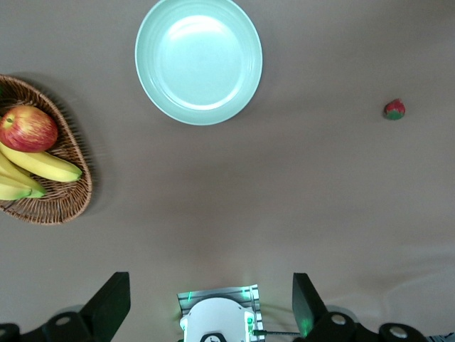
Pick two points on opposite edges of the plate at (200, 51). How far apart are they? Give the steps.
Physical size ≈ 19.7 cm
Edge pixels: (136, 62), (261, 62)
Apparent size = 261 - 136 = 125 px
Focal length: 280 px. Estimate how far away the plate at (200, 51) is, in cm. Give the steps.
Depth = focal length × physical size / apparent size = 280 × 19.7 / 125 = 44.1 cm
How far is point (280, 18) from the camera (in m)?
0.427
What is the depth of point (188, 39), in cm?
43.1
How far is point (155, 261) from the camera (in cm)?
61.9
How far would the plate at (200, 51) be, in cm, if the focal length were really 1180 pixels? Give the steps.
Depth = focal length × physical size / apparent size = 1180 × 19.7 / 125 = 186.0 cm
